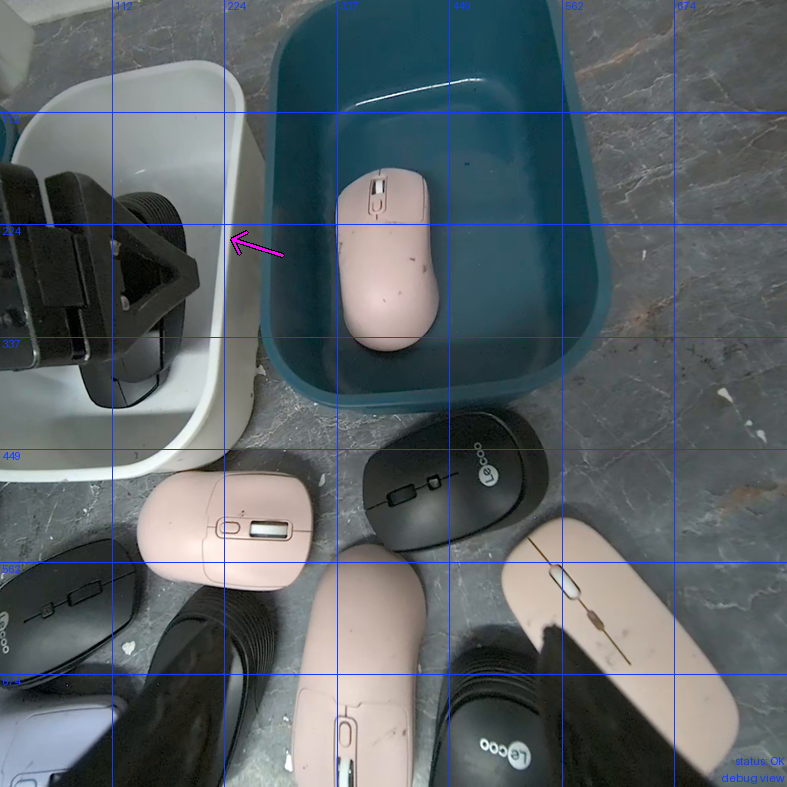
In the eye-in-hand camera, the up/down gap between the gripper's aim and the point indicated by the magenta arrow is 50 millimeters up.
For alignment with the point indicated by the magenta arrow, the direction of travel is left.
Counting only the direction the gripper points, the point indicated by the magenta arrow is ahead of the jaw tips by 188 millimeters.
